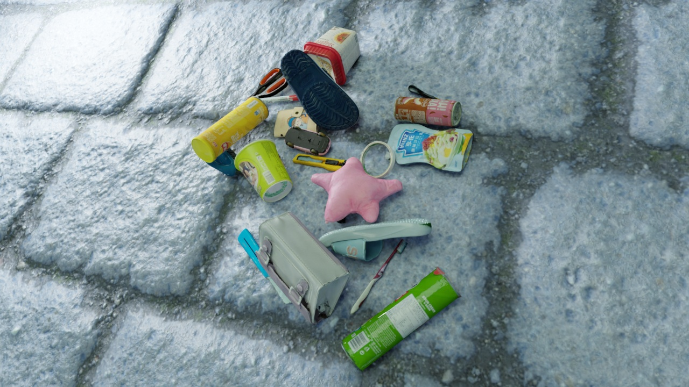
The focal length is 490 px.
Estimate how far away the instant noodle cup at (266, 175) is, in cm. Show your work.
Edges: (250, 143), (276, 201)
Actual span across the view ≈ 15.2 cm
Span in the image = √((276 - 250)² + (201 - 143)²) = 64 px
Depth = focal length × actual span / span in the image = 490 × 15.2 / 64 = 116.4 cm
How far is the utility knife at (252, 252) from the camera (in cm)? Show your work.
Edges: (241, 232), (289, 303)
Actual span across the view ≈ 19.3 cm
Span in the image = √((289 - 241)² + (303 - 232)²) = 86 px
Depth = focal length × actual span / span in the image = 490 × 19.3 / 86 = 110.0 cm
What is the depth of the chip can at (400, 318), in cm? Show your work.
Edges: (349, 357), (449, 281)
Actual span across the view ≈ 23.5 cm
Span in the image = √((449 - 349)² + (357 - 281)²) = 126 px
Depth = focal length × actual span / span in the image = 490 × 23.5 / 126 = 91.4 cm
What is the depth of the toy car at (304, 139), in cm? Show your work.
Edges: (285, 135), (330, 147)
Actual span across the view ≈ 11.5 cm
Span in the image = √((330 - 285)² + (147 - 135)²) = 47 px
Depth = focal length × actual span / span in the image = 490 × 11.5 / 47 = 119.9 cm
